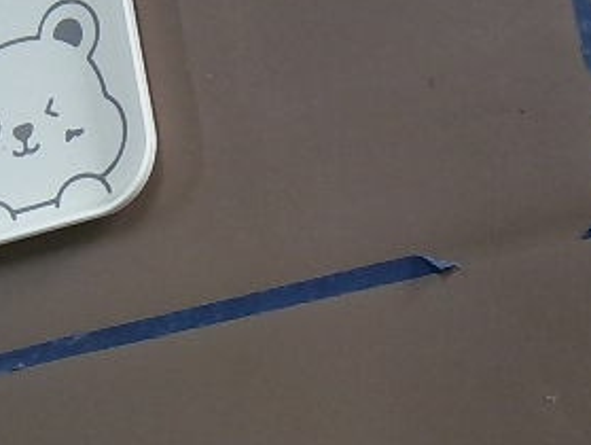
Looking at the spot at [3, 1] and the spot at [494, 9], the one further back is the spot at [3, 1].
Between the spot at [450, 85] and the spot at [58, 130], the one closer to the camera is the spot at [450, 85].
Measured from the camera, the spot at [261, 208] is 44.3 centimeters away.
Seen from the camera, the spot at [484, 208] lies at a depth of 40.4 centimeters.
The direct distance between the spot at [58, 130] and the spot at [261, 208] works out to 11.5 centimeters.
The camera's distance to the spot at [568, 221] comes out to 39.0 centimeters.
